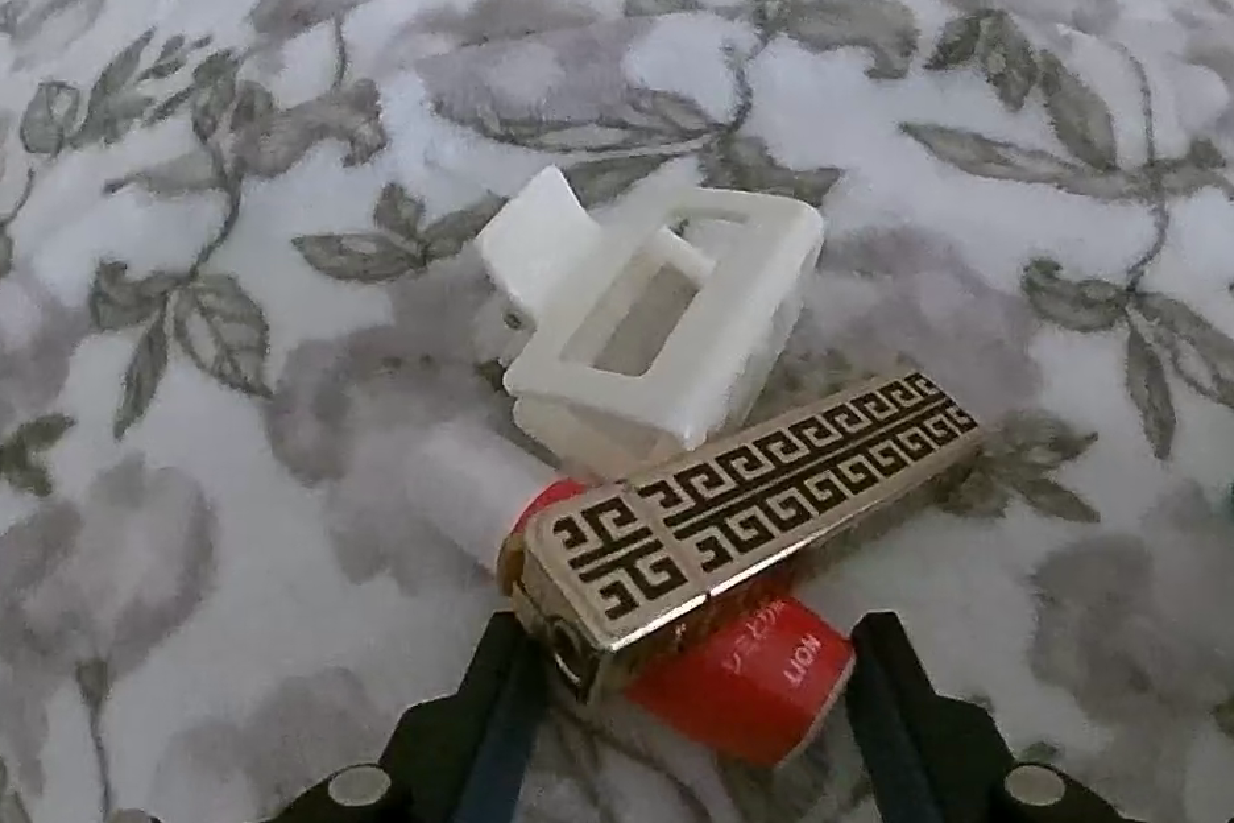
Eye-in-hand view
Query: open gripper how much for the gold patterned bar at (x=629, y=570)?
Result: 0.8 in
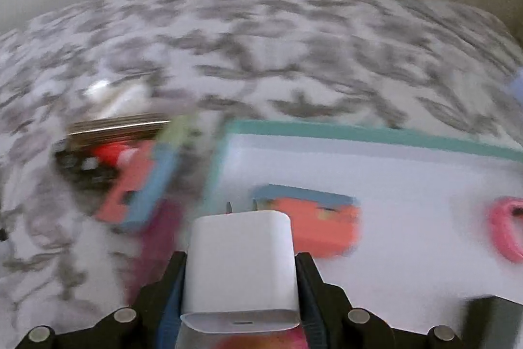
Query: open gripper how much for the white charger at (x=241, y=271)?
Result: 1.5 in
